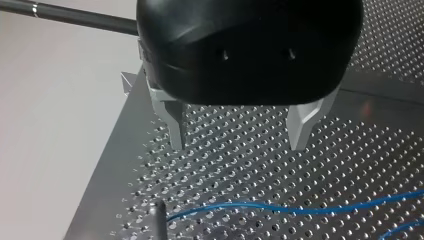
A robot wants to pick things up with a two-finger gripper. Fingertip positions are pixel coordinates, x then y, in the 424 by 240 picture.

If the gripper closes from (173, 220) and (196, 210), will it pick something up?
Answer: No

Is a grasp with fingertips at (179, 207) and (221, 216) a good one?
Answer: No

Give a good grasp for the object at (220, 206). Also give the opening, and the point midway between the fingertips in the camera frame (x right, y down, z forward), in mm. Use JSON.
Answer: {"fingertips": [[207, 193], [216, 227]], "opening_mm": 43, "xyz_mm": [-4, 96, 363]}

